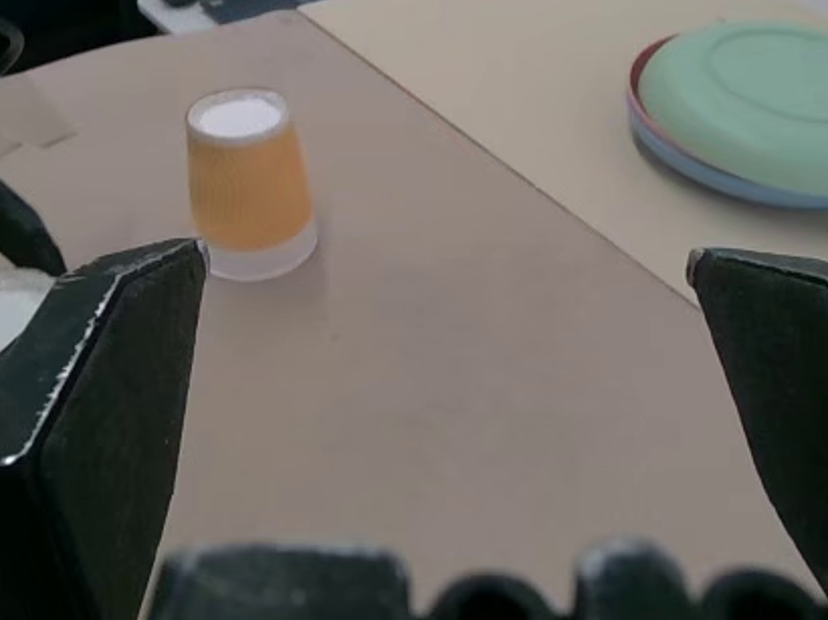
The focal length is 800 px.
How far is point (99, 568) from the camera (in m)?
0.065
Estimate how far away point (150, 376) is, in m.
0.078
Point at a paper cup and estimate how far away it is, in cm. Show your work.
Position in the image: (251, 198)
Edge pixels: (230, 92), (264, 277)
Size in pixels = sqrt((264 - 230)^2 + (277 - 92)^2) = 188 px
Physical size ≈ 10.1 cm
Distance = focal length * physical size / size in pixels = 800 * 10.1 / 188 = 43.0 cm
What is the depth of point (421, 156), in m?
0.546
